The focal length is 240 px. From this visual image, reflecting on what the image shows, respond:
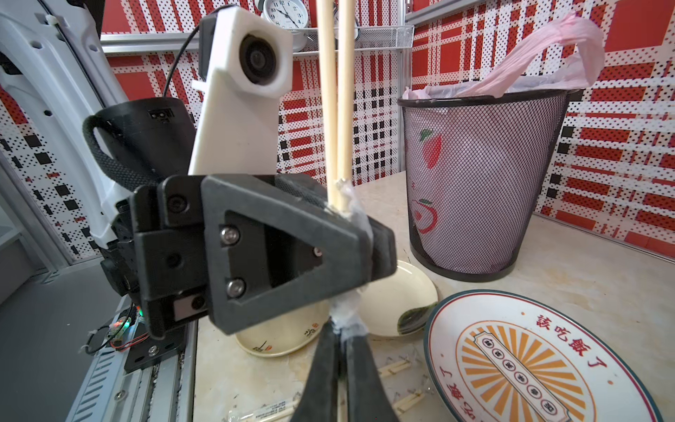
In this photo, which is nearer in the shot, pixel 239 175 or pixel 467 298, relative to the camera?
pixel 239 175

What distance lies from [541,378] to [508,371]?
3.2 cm

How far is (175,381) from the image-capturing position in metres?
0.298

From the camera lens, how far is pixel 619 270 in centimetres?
38.4

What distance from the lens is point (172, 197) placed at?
4.00 inches

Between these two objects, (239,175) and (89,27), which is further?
(89,27)

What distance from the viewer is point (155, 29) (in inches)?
20.27

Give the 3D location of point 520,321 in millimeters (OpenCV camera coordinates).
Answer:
(242, 142, 315)

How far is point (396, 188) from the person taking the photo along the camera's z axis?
783 millimetres

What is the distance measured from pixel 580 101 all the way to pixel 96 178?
802mm

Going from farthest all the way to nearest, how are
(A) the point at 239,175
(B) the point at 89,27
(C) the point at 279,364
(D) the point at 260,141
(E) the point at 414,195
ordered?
(E) the point at 414,195, (C) the point at 279,364, (B) the point at 89,27, (D) the point at 260,141, (A) the point at 239,175

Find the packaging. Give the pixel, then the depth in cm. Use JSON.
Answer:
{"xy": [347, 321], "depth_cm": 8.2}

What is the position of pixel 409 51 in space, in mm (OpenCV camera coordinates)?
(229, -481, 781)

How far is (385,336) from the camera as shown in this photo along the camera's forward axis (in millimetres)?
314

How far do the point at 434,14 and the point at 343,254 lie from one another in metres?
0.829

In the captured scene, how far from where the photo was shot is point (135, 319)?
37.5 centimetres

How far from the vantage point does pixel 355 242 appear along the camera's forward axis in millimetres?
74

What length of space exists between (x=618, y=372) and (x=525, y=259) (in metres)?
0.206
